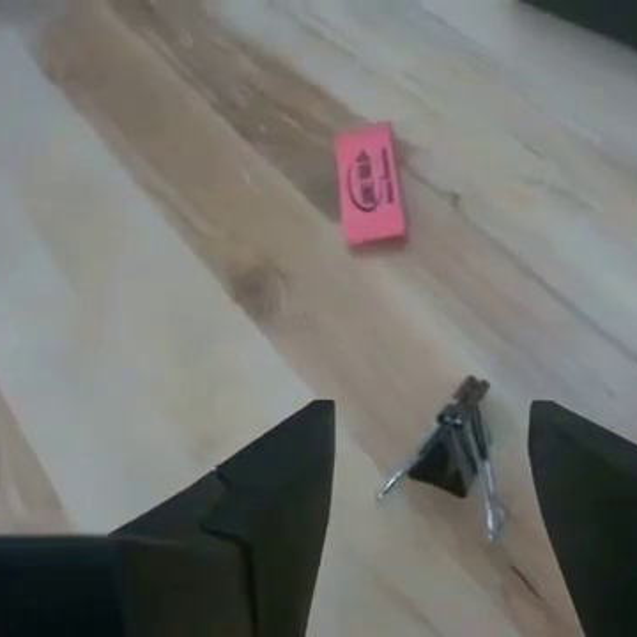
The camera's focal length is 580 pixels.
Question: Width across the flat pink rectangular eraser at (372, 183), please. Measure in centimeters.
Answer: 2.1 cm

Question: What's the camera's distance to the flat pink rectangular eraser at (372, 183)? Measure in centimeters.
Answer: 19.7 cm

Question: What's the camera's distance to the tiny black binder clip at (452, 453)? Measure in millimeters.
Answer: 140 mm

